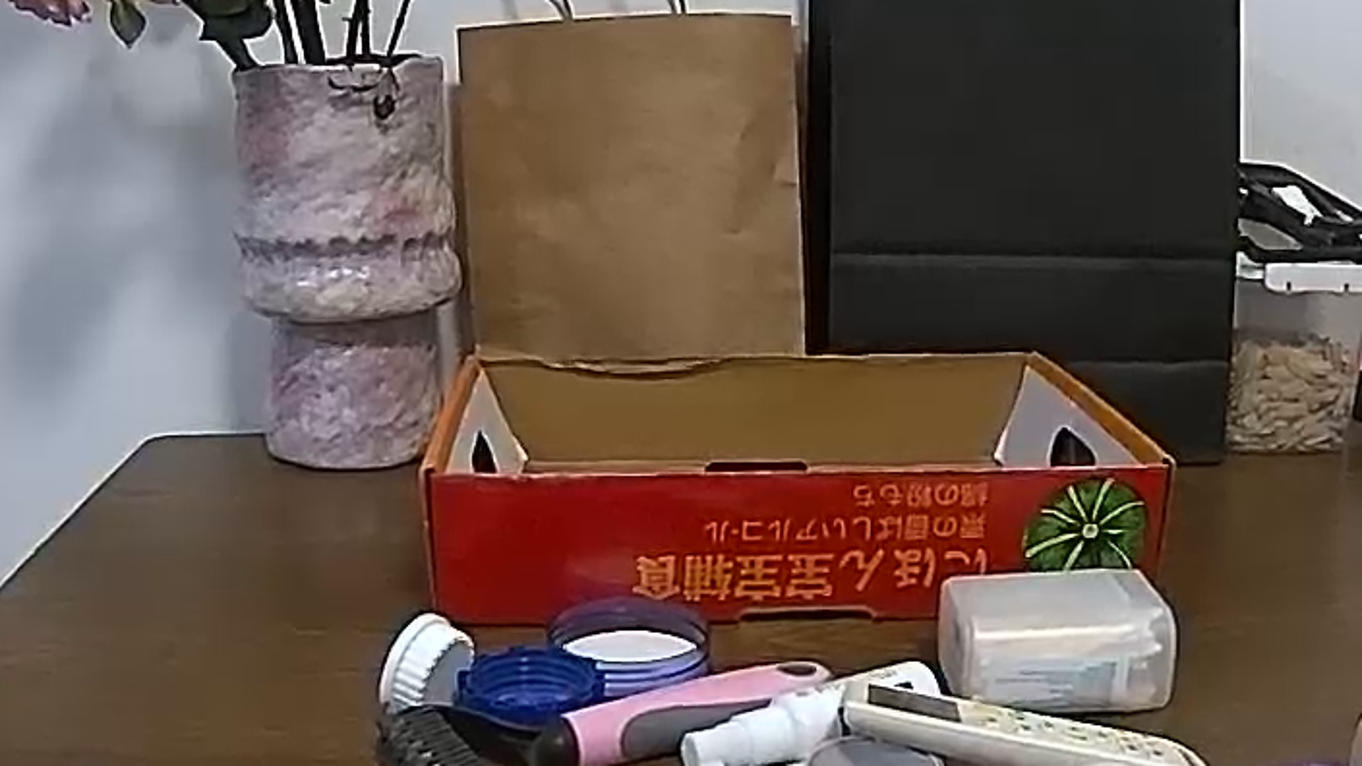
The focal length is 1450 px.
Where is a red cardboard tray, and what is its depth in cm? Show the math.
Position in the image: (796, 519)
Opposite edges: (424, 493), (1169, 487)
Span in the image = √((1169 - 424)² + (493 - 487)²) = 745 px
Physical span ≈ 33.0 cm
Distance = focal length · physical span / span in the image = 1450 · 33.0 / 745 = 64.2 cm
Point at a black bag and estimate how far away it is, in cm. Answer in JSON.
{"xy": [1024, 142], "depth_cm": 81.6}
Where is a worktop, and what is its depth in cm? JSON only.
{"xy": [260, 608], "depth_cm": 65.6}
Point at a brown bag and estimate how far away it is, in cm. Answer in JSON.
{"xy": [631, 180], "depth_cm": 86.9}
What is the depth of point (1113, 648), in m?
0.524
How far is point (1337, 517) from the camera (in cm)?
74.4
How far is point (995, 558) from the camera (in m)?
0.620
